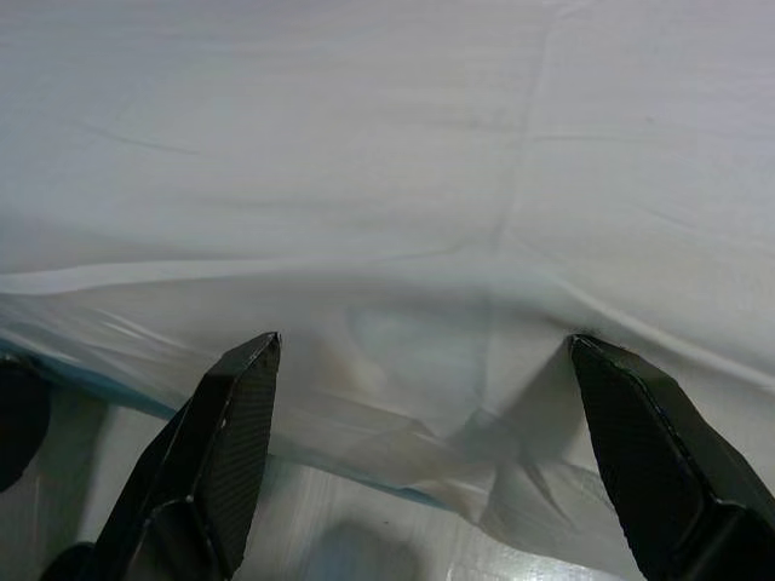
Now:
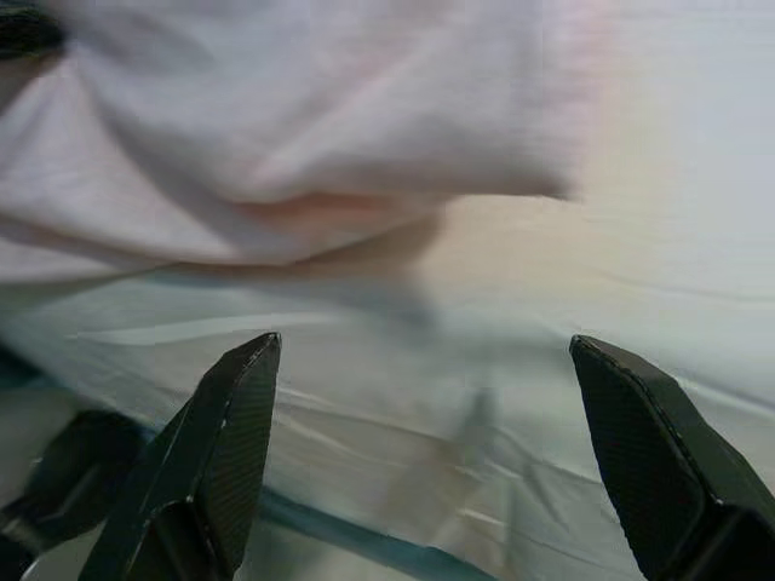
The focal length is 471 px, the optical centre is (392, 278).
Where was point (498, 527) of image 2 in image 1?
[481, 494]
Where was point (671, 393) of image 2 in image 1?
on the gripper
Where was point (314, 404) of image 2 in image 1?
hidden
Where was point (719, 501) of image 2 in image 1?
on the gripper
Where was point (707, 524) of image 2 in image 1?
on the gripper
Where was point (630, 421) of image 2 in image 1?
on the gripper
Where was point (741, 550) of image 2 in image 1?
on the gripper
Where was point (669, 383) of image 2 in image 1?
on the gripper
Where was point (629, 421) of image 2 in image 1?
on the gripper
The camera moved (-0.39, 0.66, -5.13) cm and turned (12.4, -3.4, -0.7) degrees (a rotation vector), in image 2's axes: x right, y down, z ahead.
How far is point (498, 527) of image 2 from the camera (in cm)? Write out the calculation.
Match in image 1: (481, 494)
Lens distortion: small
With the camera's turn undone = (481, 494) rotated by (-12.4, 3.4, 0.7) degrees = (521, 639)
Shift in y = 639 - 527 = 112 px
Pixels from centre = 639 - 278 = 361 px
Depth = (focal length × move down - pixels from centre × move ahead) / shift = (471 × 0.66 - 361 × (-5.13)) / 112 = (310.86 - (-1851.93)) / 112 = 2162.79 / 112 = 19.3 cm
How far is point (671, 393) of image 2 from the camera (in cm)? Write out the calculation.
Match in image 1: it moves with the camera, so can't triangulate
Depth ≈ 8.0 cm
